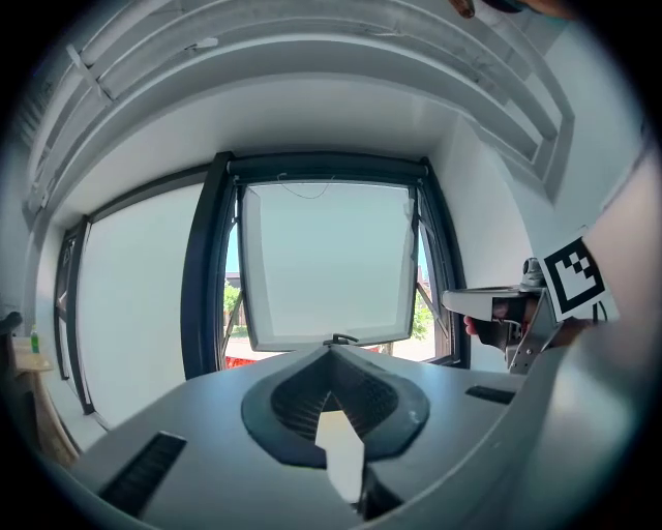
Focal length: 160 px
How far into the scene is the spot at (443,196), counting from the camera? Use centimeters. The distance from the camera to the spot at (443,196) is 54.4 centimetres.
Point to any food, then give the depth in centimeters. I can't find the food in this picture.
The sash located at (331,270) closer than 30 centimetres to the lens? no
